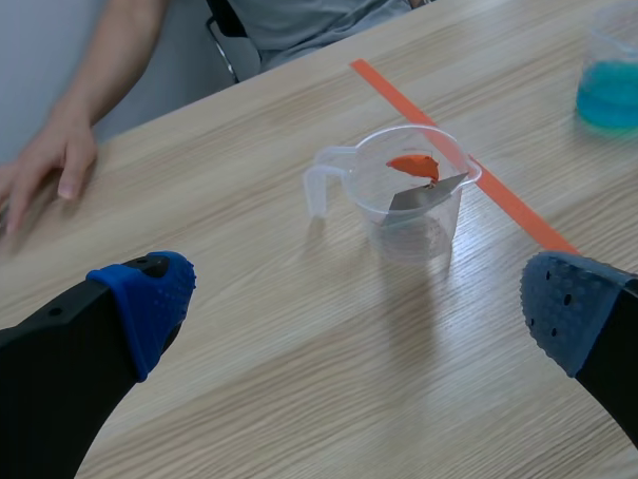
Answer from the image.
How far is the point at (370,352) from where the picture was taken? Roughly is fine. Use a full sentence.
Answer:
The estimated depth of the point at (370,352) from the camera is 32 cm.
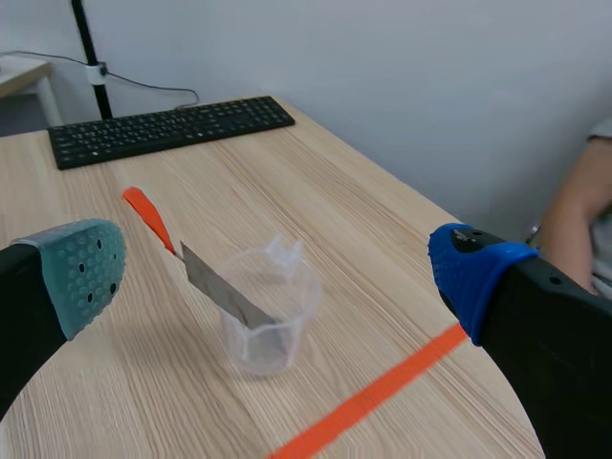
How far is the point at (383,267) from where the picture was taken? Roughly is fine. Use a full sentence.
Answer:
The estimated depth of the point at (383,267) from the camera is 47 cm.
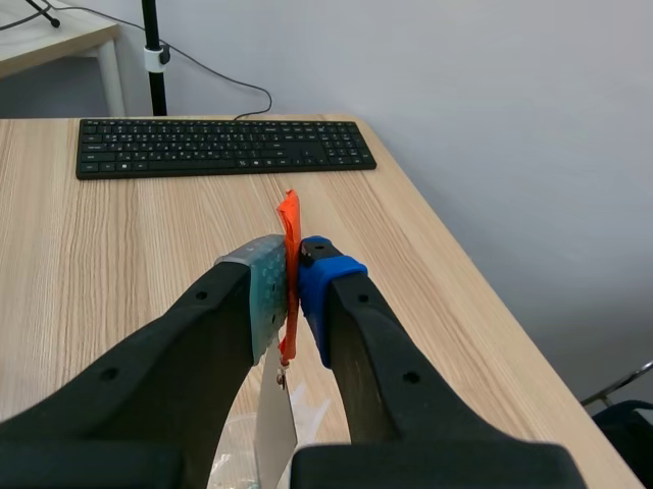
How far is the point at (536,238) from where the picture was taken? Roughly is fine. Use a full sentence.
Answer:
The estimated depth of the point at (536,238) from the camera is 75 cm.
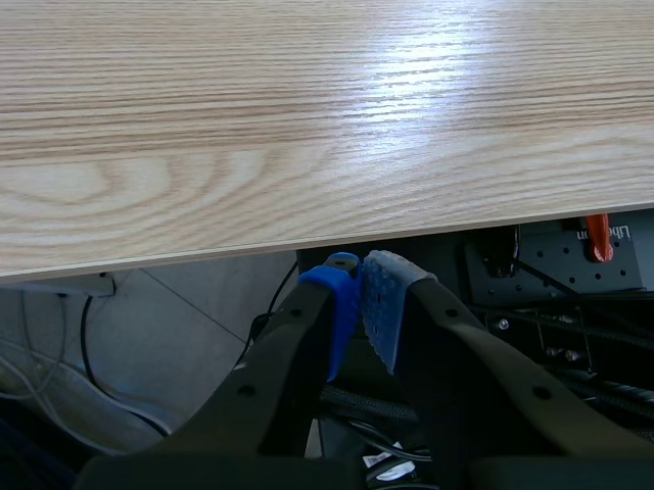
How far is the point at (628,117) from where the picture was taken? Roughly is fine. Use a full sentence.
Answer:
The estimated depth of the point at (628,117) from the camera is 17 cm.
